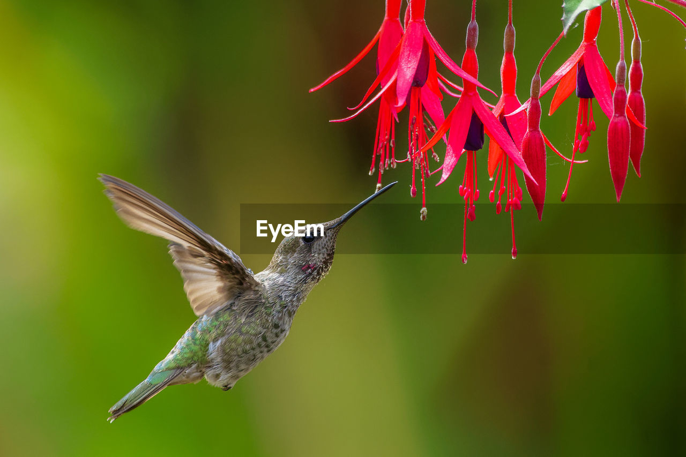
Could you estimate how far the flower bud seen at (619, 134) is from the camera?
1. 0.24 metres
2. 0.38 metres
1.
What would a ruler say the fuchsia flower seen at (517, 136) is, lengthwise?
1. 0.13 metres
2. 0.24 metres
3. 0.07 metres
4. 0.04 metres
3.
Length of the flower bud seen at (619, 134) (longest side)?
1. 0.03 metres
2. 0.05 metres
1.
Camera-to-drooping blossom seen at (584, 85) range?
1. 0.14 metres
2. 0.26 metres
2.
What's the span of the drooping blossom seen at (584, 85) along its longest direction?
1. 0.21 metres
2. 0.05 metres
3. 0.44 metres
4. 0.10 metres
2.
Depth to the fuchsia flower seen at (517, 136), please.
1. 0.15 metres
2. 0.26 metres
2.
